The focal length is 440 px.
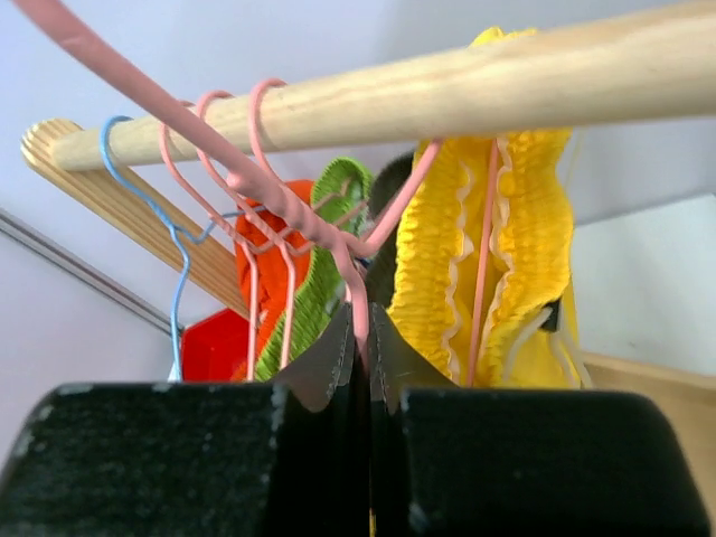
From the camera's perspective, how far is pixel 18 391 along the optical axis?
2.457 feet

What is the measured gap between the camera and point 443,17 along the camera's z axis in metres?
0.494

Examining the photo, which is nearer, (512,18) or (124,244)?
(512,18)

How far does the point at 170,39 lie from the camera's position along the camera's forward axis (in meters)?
0.526

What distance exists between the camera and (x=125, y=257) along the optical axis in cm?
86.3

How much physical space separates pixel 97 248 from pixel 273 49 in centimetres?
58.0

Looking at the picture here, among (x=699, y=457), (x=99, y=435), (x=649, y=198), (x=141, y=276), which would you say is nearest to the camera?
(x=99, y=435)

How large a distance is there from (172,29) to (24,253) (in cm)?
59.1

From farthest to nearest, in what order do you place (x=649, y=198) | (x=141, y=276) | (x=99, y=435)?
(x=141, y=276) → (x=649, y=198) → (x=99, y=435)

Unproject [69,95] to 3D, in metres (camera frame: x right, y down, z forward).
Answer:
(-0.408, -0.216, 0.592)

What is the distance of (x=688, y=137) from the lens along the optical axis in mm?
599

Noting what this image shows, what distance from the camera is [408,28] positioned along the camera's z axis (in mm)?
505

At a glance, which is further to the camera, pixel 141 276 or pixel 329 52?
pixel 141 276

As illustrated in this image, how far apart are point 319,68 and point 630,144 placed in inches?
17.84

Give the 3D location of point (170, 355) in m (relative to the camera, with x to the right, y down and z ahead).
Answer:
(-0.485, 0.259, 1.065)

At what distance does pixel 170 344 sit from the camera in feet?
3.525

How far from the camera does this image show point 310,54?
532 mm

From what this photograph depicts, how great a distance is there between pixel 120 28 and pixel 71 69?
10.5cm

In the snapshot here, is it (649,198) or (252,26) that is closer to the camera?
(252,26)

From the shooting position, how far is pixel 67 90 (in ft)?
1.922

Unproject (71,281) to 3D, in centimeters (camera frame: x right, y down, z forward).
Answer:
(-61.6, 6.3, 88.9)

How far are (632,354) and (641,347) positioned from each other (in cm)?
1.5

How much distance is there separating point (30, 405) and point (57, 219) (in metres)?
0.346
